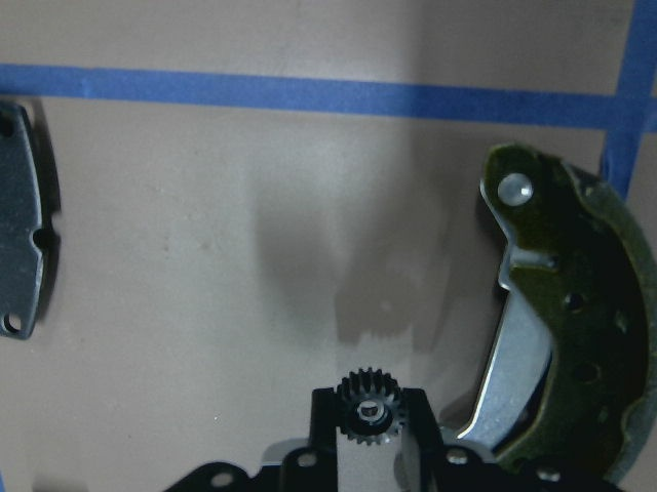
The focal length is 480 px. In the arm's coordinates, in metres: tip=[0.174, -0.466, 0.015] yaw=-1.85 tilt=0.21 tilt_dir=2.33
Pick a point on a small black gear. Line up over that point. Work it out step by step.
Small black gear: pixel (371, 404)
Spot straight below the gripper: (370, 382)
Gap right in the picture ≈ 0.001 m
Gap up in the picture ≈ 0.015 m (measured parallel to the ground, though from here the point appears below the landing spot)
Picture right, in the arm's axes = (cos(yaw), sin(yaw)) = (cos(-1.85), sin(-1.85)) = (-0.276, -0.961)
Picture up, in the arm's axes = (-sin(yaw), cos(yaw)) = (0.961, -0.276)
Move = gap right × picture right + gap up × picture up = 0.001 × (-0.276, -0.961) + 0.015 × (0.961, -0.276) = (0.014, -0.005) m
Goal = tip + move = (0.174, -0.466) + (0.014, -0.005) = (0.188, -0.471) m
Distance to move = √(0.014² + (-0.005)²) = 0.015 m
Already lined up (within 0.02 m)? 0.015 < 0.02, so yes
